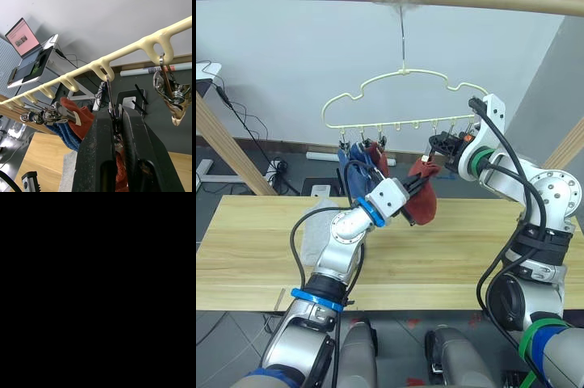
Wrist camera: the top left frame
Which is the more faraway one, pixel (7, 115) or pixel (132, 103)?

pixel (132, 103)

Depth of pixel (11, 38) from the viewer? A rough figure will do.

1345 millimetres

How far from the camera would you say pixel (40, 155) is? A rough figure will do.

542 millimetres

Ranking pixel (28, 54) and pixel (133, 99) by distance from the camera, which comes out farther?

pixel (28, 54)

How far into the scene is pixel (10, 42), counting from the camera? A rough figure will do.

1392 millimetres

